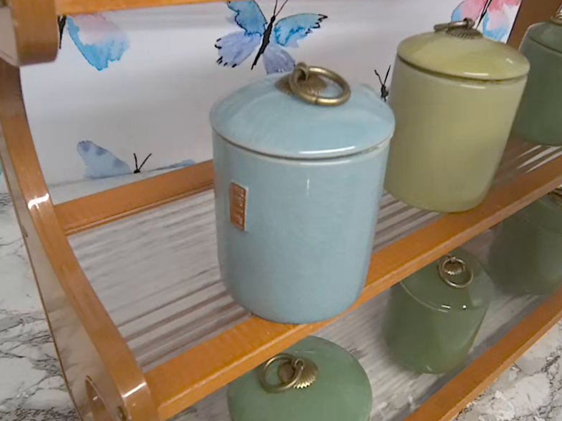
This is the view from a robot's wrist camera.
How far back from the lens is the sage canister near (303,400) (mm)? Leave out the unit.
251
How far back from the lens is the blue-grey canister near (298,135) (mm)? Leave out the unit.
178
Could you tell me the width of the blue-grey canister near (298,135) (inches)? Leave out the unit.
2.8
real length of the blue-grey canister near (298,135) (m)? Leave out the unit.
0.105
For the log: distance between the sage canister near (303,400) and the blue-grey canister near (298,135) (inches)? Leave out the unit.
5.3
